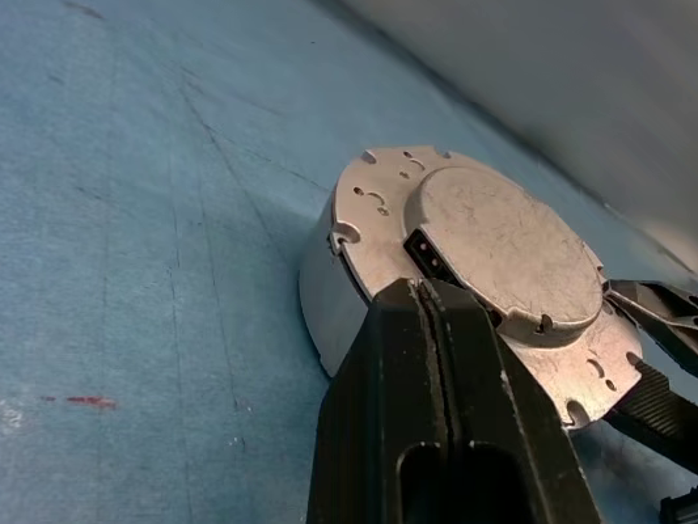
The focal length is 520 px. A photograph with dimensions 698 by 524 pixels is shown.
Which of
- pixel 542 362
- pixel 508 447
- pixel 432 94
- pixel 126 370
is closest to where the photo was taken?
pixel 508 447

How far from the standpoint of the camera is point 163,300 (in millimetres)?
116

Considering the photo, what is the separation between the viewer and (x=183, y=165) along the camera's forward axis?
0.16m

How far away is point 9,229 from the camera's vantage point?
0.11 meters

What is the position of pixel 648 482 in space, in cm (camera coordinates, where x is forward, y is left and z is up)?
(19.5, -11.6, -8.6)

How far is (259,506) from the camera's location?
9.6cm

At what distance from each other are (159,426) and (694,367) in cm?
14.5

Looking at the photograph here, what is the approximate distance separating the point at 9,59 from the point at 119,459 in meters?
0.12

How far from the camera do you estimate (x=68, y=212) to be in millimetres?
118

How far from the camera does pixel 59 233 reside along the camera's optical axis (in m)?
0.11

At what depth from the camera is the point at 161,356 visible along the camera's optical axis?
0.349ft

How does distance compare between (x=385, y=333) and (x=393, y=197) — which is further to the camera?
(x=393, y=197)

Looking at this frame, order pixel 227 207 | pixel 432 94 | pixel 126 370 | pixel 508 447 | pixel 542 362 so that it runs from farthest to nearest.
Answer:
pixel 432 94 > pixel 227 207 > pixel 542 362 > pixel 126 370 > pixel 508 447

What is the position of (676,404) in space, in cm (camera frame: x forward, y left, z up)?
(17.2, -11.2, -4.9)

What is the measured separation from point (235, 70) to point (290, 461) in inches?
7.35

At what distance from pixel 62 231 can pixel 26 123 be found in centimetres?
3.7

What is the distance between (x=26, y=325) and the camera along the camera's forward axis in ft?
0.31

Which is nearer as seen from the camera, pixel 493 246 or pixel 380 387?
pixel 380 387

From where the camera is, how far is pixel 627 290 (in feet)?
0.51

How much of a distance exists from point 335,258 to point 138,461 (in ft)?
0.20

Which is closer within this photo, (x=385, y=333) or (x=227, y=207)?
(x=385, y=333)

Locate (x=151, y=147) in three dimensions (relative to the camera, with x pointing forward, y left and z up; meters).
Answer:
(0.154, 0.059, 0.034)
